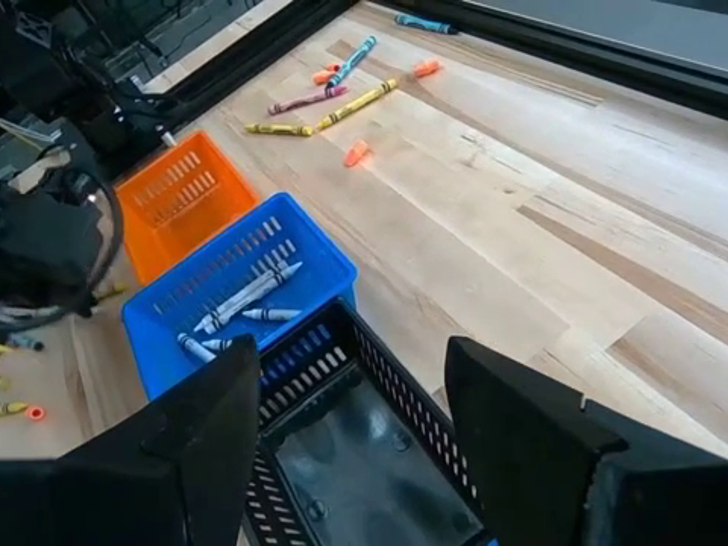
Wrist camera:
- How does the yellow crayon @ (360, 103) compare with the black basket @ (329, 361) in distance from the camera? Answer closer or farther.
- Farther
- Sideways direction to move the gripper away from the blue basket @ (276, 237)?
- Right
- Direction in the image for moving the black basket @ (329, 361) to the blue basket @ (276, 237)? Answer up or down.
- Up
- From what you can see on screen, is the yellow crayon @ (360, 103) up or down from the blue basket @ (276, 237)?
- Up
